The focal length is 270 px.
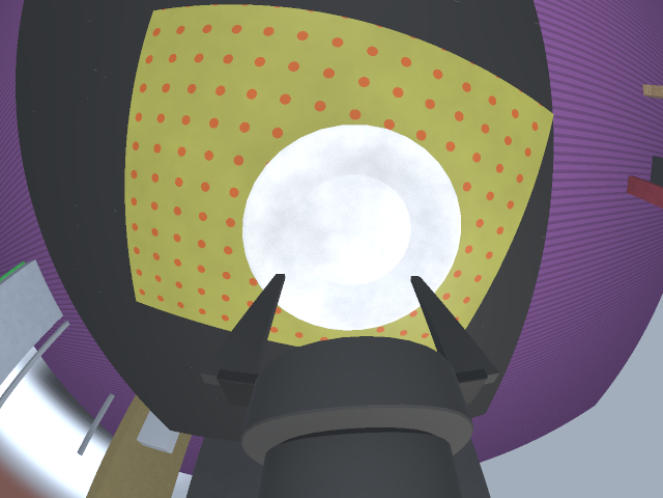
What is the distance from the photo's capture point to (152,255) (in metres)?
0.218

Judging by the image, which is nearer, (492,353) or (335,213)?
(335,213)

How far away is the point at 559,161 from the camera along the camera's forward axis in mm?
1015

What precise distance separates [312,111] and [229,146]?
2.65 inches

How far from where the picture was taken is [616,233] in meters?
1.185

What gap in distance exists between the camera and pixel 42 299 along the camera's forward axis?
1288 mm

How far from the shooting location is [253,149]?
0.597 ft

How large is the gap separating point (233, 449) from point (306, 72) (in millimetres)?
710

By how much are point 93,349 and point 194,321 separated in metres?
2.642

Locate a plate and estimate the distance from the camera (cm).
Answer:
[351, 225], 20.3 cm

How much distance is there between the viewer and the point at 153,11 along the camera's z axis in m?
0.123

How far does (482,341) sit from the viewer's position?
268 millimetres

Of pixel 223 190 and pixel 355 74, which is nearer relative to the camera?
pixel 355 74

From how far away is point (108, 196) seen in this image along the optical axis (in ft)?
0.631

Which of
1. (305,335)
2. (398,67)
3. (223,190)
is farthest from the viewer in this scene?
(305,335)

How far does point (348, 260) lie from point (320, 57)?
0.522 ft

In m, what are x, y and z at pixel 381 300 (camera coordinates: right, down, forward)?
(0.043, 0.044, 0.222)

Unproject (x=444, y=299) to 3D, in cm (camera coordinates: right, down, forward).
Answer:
(11.0, 4.9, 23.8)
